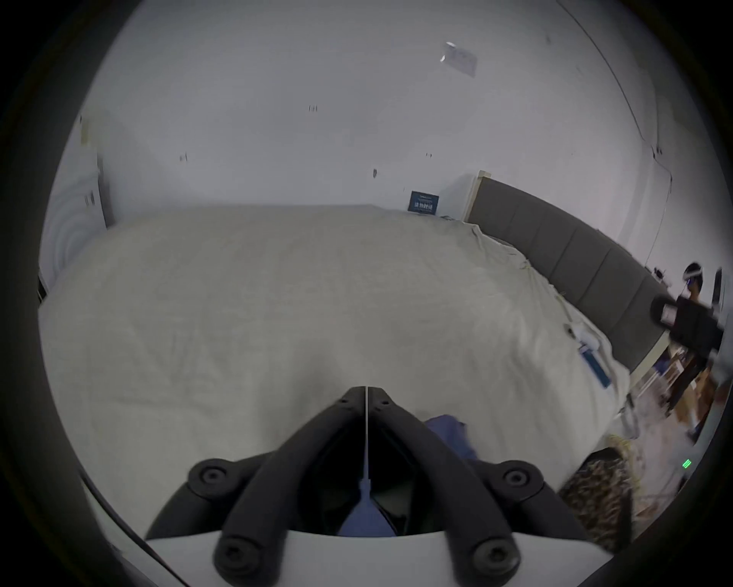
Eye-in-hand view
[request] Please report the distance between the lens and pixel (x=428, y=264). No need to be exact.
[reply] 24 in
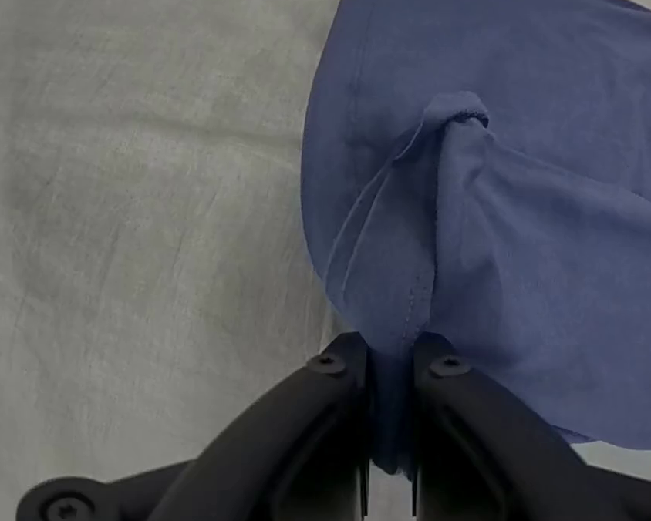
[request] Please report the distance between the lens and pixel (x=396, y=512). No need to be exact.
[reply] 6 in
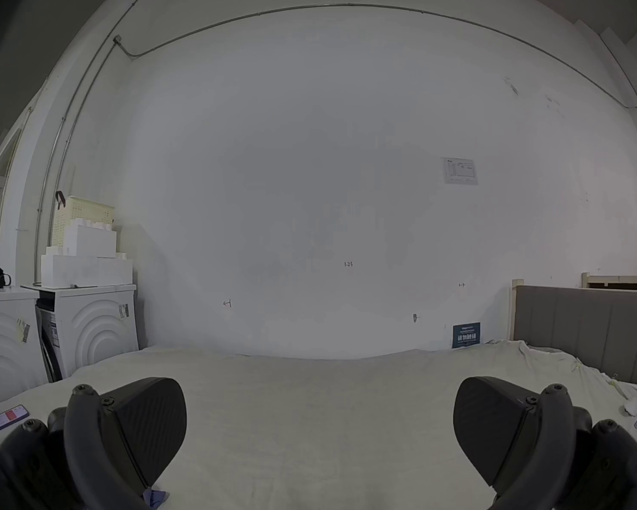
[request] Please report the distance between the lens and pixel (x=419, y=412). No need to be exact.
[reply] 22 in
